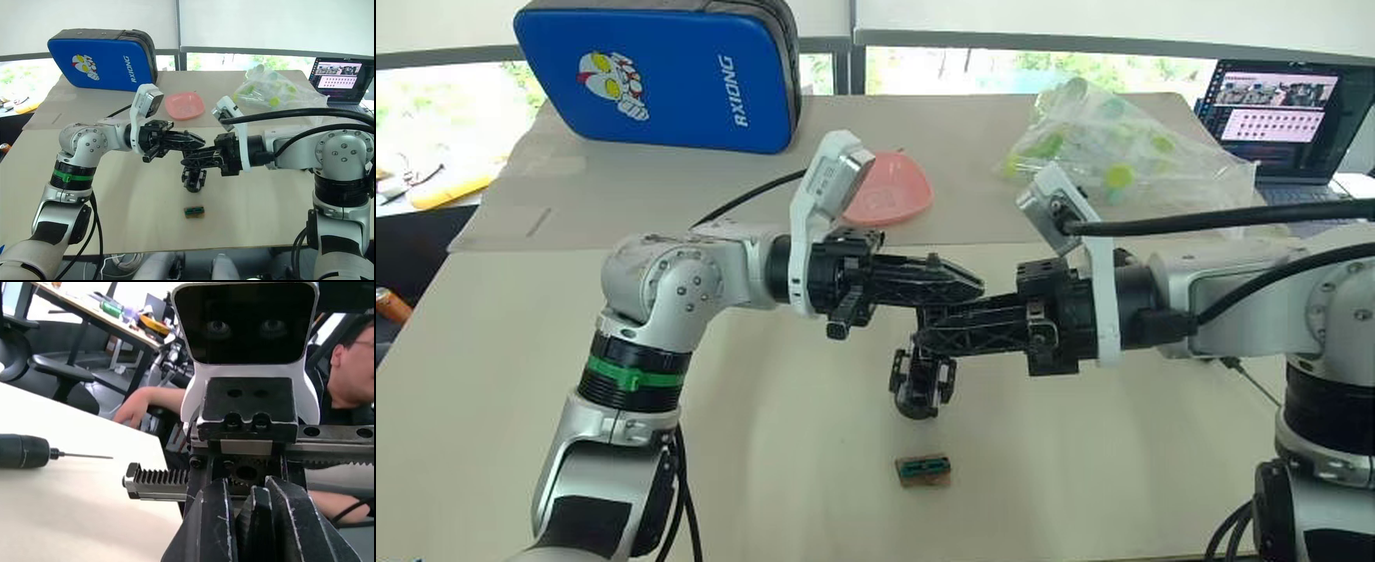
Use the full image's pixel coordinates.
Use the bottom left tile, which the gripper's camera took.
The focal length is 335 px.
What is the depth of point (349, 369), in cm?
86.6
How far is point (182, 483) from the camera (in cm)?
14.9
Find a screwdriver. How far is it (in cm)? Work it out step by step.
Position in the image: (2, 450)
Edge pixels: (29, 468), (31, 436)
Size in the image = sqrt((31 - 29)^2 + (468 - 436)^2) = 32 px
Physical size: about 3.8 cm
Distance from the camera = focal length * physical size / size in the image = 335 * 3.8 / 32 = 39.8 cm
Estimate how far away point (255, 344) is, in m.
0.121
